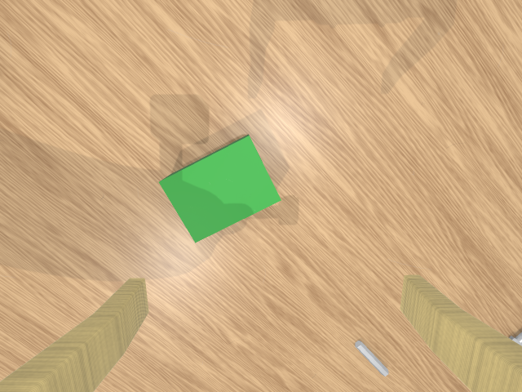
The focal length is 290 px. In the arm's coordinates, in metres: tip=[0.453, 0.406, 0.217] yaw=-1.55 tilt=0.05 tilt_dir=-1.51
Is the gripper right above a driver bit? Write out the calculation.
Driver bit: pixel (371, 358)
Spot straight below the gripper: (258, 205)
Gap right in the image ≈ 0.120 m
Gap up in the image ≈ -0.182 m
Image right, in the arm's axes = (cos(yaw), sin(yaw)) = (cos(-1.55), sin(-1.55)) = (0.021, -1.000)
Image up, in the arm's axes = (-sin(yaw), cos(yaw)) = (1.000, 0.021)
Move = gap right × image right + gap up × image up = 0.120 × (0.021, -1.000) + (-0.182) × (1.000, 0.021) = (-0.179, -0.124) m
New position = tip + move = (0.453, 0.406) + (-0.179, -0.124) = (0.274, 0.282) m
Distance to move = √((-0.179)² + (-0.124)²) = 0.218 m
Lined up (within 0.02 m)? 0.218 ≥ 0.02, so no
